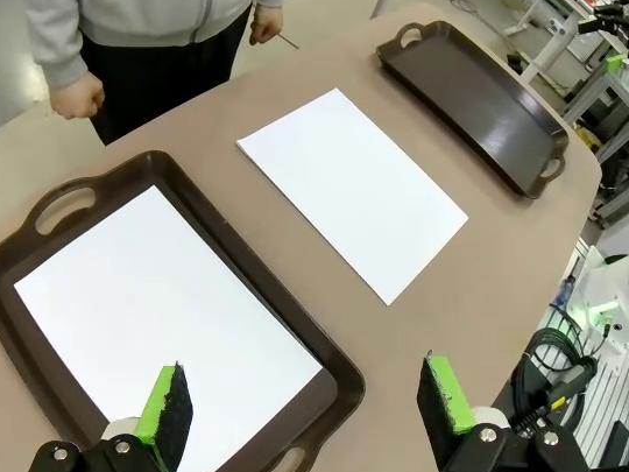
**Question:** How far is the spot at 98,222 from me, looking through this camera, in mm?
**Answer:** around 451mm

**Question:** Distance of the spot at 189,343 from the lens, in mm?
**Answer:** around 425mm

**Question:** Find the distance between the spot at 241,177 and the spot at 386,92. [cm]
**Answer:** around 32.4cm

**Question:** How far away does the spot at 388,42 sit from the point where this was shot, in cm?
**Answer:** around 73.1cm

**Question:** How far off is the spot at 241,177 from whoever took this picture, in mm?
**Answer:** around 538mm

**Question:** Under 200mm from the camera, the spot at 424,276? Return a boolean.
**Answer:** false

